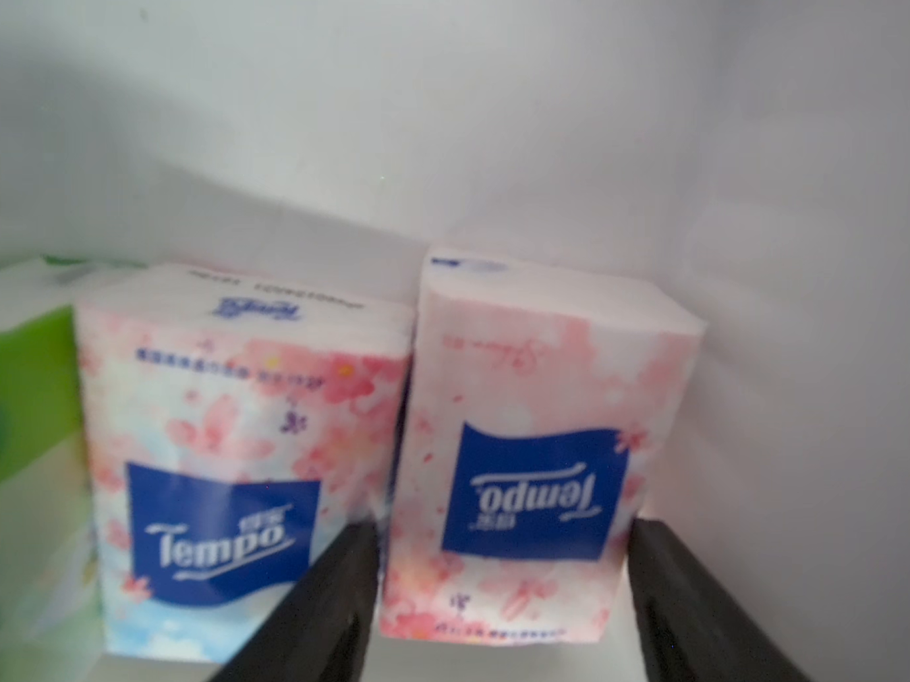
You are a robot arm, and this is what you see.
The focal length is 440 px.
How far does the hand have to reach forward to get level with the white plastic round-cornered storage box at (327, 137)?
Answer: 3.5 centimeters
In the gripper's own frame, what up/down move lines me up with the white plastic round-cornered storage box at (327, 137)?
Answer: up by 7.4 centimeters
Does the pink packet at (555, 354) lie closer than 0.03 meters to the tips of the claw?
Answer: no
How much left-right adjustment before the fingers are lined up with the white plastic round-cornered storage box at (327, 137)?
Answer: left by 3.7 centimeters
